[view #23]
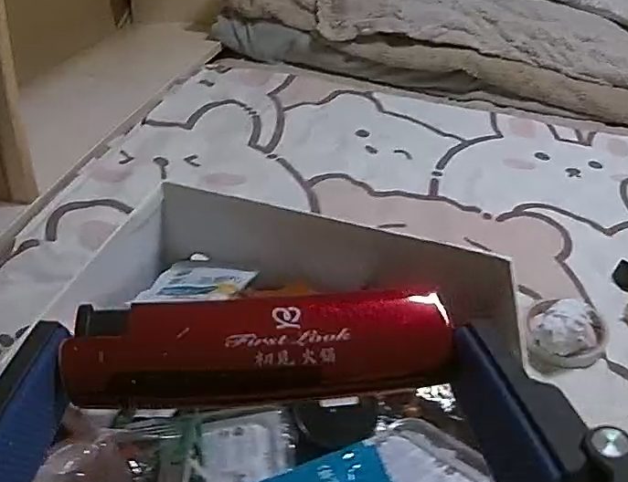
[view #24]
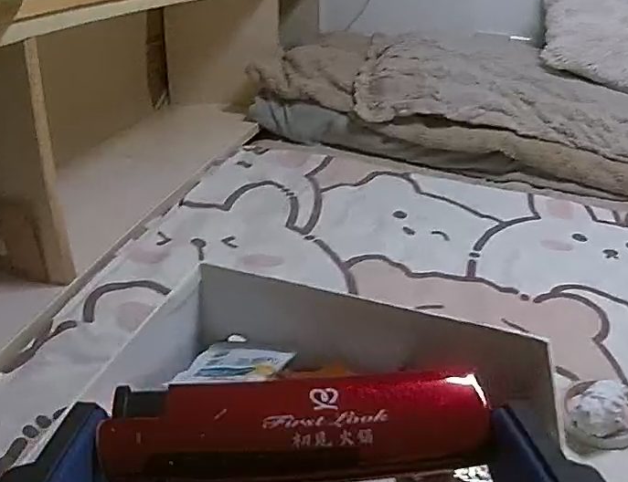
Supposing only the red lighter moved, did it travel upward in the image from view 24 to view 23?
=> yes
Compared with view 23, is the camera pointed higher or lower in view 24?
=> higher
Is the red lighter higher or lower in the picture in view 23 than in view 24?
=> higher
